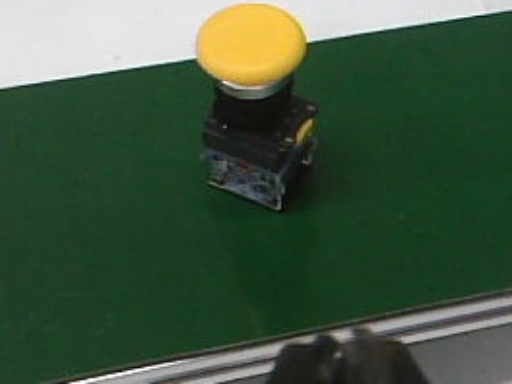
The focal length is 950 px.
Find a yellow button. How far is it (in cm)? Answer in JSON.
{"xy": [251, 43], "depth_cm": 32.4}
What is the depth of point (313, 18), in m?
0.55
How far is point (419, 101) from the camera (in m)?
0.41
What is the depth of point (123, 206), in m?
0.37
